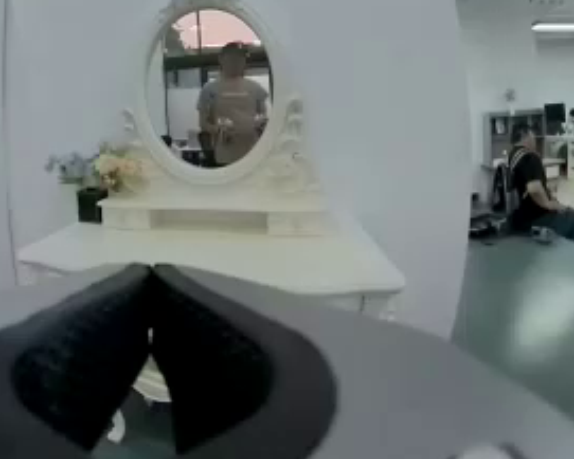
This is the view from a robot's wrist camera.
Q1. Tell me the distance from the viewpoint to the spot at pixel 248,155. Answer in millimeters. Roughly is fine. Reply in plain English.
A1. The spot at pixel 248,155 sits about 1089 millimetres away.

Q2. Please tell me the depth of the spot located at 214,250 as seen from the camera. Answer in millimeters. Roughly is fine. Reply in plain English.
A2. It's about 936 millimetres away.

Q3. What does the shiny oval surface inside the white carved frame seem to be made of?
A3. It seems to be made of mirrored glass.

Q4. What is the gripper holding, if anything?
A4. The gripper isn't holding anything; its black fingertips are together with nothing between them.

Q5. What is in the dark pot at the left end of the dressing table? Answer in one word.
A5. Flowers

